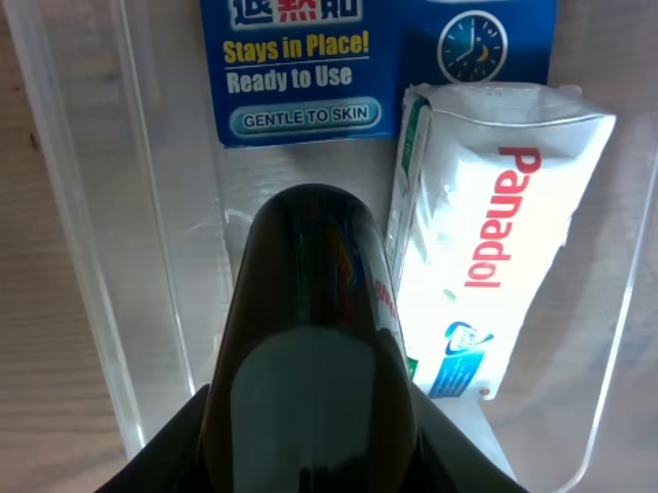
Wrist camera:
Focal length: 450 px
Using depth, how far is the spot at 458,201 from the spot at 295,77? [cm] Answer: 6 cm
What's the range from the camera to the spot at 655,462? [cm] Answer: 24 cm
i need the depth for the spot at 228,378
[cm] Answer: 7 cm
